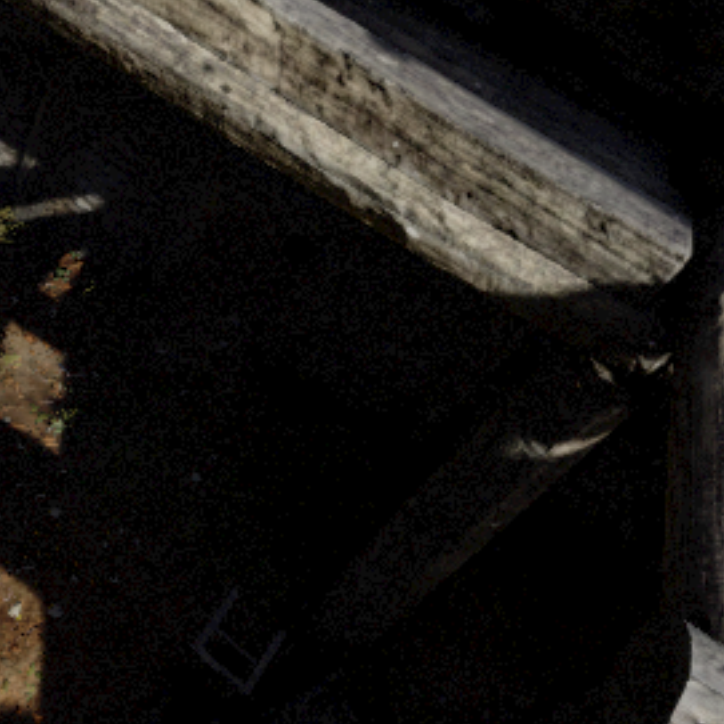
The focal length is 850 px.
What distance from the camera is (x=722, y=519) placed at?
3.21 meters

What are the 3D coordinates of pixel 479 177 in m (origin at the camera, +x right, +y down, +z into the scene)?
(0.58, -0.94, 4.19)

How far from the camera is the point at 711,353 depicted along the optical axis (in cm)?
389

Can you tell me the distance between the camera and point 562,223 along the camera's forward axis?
13.9 feet

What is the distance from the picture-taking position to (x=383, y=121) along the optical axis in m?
4.14

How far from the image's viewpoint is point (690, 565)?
3.14 m

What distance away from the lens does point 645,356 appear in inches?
182

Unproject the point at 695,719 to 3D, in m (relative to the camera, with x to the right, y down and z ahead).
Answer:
(0.94, 0.98, 2.66)

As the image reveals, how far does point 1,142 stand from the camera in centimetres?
878

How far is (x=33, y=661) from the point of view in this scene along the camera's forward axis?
267 inches

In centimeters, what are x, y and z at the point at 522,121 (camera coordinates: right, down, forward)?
(82, -127, 432)

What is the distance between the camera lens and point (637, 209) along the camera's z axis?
14.0ft
